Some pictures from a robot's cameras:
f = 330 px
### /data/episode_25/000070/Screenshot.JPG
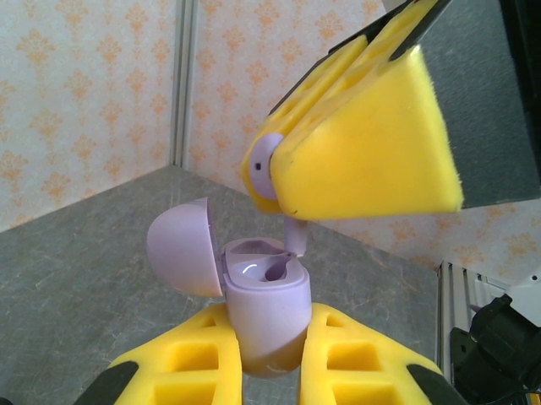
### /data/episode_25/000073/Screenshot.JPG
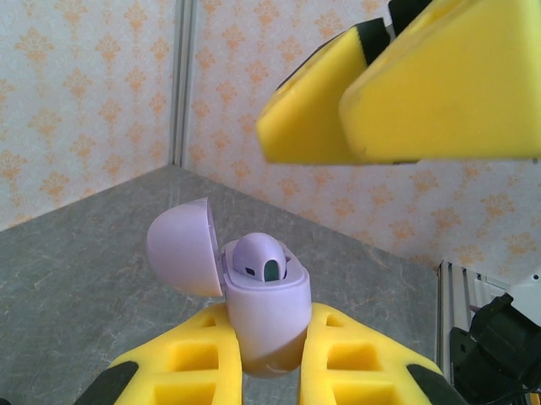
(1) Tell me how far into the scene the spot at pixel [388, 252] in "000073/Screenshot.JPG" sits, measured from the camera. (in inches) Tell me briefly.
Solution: It's roughly 28.2in from the lens.
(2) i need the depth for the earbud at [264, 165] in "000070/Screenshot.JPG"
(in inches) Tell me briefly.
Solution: Close to 3.1in.
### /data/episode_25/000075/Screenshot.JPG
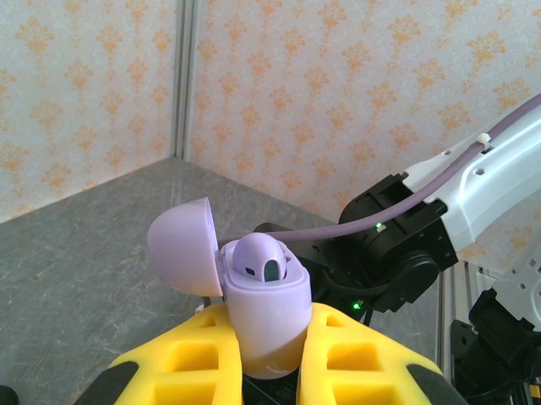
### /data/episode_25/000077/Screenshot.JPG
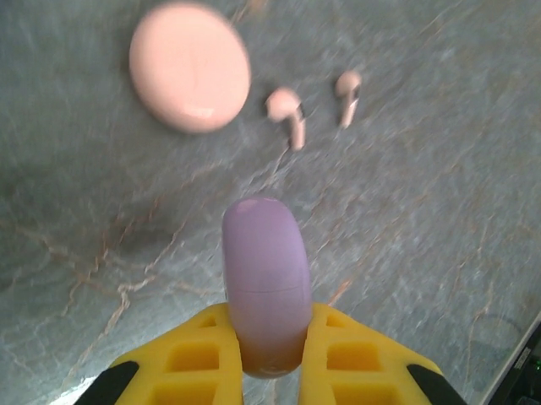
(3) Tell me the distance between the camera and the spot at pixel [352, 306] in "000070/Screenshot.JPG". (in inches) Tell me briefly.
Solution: Around 21.8in.
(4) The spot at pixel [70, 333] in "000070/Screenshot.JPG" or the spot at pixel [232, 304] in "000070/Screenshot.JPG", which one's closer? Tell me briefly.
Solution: The spot at pixel [232, 304] in "000070/Screenshot.JPG".
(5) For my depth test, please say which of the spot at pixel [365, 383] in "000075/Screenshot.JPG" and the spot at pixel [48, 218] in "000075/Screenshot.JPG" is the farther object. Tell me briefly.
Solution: the spot at pixel [48, 218] in "000075/Screenshot.JPG"
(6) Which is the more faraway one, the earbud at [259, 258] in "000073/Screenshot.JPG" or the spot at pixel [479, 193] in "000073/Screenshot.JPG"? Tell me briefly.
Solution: The spot at pixel [479, 193] in "000073/Screenshot.JPG" sits farther back.
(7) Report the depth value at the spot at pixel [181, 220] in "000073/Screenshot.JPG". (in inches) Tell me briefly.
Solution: 3.0in.
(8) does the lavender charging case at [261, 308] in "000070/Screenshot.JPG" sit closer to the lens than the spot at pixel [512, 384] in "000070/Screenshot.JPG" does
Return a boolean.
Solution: True
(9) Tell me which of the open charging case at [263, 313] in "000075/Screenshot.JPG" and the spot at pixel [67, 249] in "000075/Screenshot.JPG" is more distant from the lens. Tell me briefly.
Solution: I'd go with the spot at pixel [67, 249] in "000075/Screenshot.JPG".
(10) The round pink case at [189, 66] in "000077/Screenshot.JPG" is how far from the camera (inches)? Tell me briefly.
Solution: Close to 4.9in.
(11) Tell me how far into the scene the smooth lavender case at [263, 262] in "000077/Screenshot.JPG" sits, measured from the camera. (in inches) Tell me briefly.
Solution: It's 2.9in away.
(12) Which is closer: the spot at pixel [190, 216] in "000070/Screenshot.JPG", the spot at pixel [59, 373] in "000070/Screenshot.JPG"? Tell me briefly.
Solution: The closer one is the spot at pixel [190, 216] in "000070/Screenshot.JPG".
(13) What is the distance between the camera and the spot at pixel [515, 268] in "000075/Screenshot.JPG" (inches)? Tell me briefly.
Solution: Close to 14.9in.
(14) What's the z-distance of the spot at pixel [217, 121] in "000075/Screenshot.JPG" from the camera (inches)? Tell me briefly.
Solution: Approximately 34.0in.
